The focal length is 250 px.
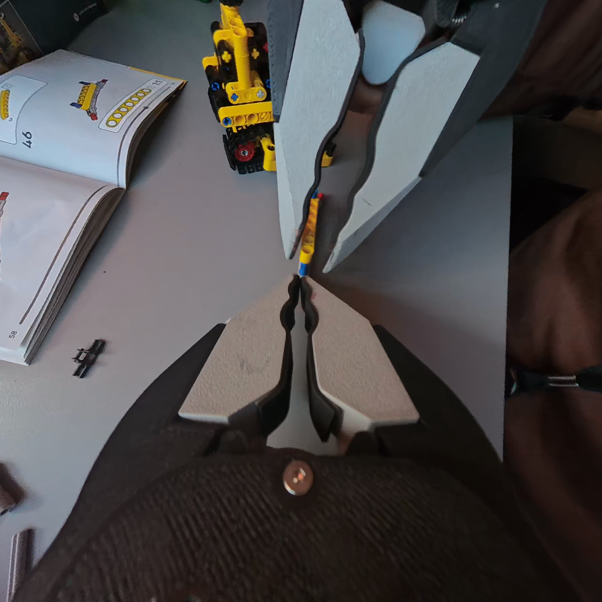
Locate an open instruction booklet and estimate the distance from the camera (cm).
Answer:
[65, 195], 15.5 cm

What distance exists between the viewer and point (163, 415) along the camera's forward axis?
6.5 centimetres

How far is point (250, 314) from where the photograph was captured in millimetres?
101

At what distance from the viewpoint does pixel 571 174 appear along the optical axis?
0.284 metres

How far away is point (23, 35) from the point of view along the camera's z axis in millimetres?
183

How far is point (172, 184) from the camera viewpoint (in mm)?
182

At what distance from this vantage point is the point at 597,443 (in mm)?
148

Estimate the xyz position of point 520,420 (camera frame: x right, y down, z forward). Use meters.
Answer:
(0.160, 0.087, 0.183)

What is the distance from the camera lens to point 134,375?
14.0cm

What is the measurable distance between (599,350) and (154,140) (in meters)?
0.341

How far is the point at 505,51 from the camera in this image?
0.291ft

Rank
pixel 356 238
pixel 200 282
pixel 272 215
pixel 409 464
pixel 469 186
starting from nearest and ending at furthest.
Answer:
1. pixel 409 464
2. pixel 356 238
3. pixel 200 282
4. pixel 272 215
5. pixel 469 186

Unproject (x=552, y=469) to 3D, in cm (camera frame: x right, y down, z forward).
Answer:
(16.2, 10.9, 16.2)

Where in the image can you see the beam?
(309, 224)

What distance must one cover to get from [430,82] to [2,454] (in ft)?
0.822

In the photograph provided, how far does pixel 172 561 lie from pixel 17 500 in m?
0.146

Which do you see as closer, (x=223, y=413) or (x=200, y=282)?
(x=223, y=413)

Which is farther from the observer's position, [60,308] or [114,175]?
[114,175]
